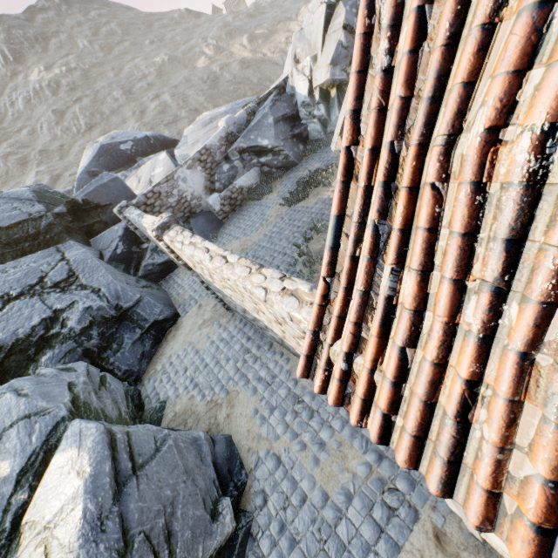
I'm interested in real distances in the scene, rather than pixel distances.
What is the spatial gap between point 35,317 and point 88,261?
2289 mm

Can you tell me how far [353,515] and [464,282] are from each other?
418cm

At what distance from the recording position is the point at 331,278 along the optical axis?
6.66ft

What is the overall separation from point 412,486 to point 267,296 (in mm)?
3334

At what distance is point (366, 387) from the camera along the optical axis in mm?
1826

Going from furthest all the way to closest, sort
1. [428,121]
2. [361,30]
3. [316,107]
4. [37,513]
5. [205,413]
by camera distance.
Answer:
[316,107]
[205,413]
[37,513]
[361,30]
[428,121]

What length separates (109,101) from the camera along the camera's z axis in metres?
51.7

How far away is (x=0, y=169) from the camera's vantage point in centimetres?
4422

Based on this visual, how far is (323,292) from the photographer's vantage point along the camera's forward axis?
2066mm

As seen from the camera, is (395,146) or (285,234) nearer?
(395,146)

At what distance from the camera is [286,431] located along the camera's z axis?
5.17 m

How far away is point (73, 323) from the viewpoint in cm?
782

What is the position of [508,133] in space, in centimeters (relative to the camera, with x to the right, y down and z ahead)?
(99, -63, 120)

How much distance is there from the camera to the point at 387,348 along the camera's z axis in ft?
5.68

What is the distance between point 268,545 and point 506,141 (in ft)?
18.2

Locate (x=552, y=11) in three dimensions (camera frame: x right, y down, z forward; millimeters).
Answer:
(1053, -1030, 1075)

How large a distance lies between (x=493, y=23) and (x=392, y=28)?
0.57 meters

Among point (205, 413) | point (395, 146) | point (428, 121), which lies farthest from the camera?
point (205, 413)

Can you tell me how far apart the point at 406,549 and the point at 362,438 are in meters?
1.32

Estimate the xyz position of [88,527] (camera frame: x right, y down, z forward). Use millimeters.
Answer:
(-2291, 2994, 3355)

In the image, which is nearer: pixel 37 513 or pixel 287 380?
pixel 37 513

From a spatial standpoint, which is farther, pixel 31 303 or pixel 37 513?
pixel 31 303

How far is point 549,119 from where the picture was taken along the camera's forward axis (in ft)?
3.50
